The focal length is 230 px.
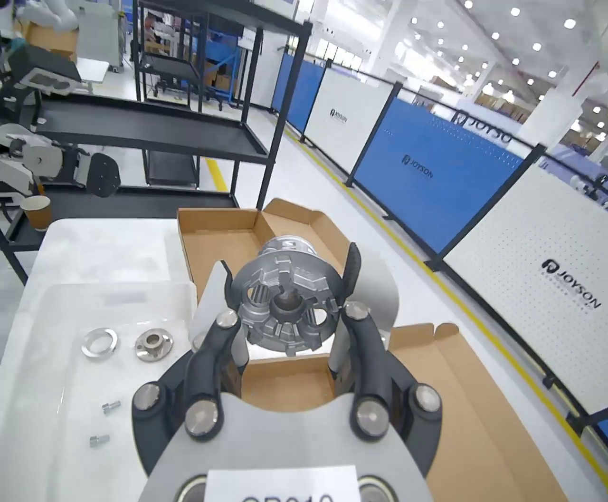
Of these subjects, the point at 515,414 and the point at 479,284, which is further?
the point at 479,284

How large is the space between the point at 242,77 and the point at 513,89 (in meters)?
4.556

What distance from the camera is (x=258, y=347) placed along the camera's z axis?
40.9 cm

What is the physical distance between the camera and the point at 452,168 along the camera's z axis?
207.3cm

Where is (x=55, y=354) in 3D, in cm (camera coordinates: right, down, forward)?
(-35.1, 15.3, 30.7)

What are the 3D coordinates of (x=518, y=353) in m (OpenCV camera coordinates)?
(1.452, 0.686, 1.388)

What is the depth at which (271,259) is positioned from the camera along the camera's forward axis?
11.2 cm

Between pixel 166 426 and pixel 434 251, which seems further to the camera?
pixel 434 251

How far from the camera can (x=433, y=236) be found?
2.177 m

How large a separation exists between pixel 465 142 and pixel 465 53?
3362 mm

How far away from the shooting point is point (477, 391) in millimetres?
350

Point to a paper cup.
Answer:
(36,212)

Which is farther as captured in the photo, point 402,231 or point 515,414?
point 402,231

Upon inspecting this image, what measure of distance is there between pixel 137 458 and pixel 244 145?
81.3 cm

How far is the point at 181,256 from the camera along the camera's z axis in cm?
50.9

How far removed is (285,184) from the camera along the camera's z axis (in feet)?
7.904

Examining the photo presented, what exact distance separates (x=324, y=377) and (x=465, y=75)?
5.902 m

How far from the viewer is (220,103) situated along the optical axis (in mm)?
3493
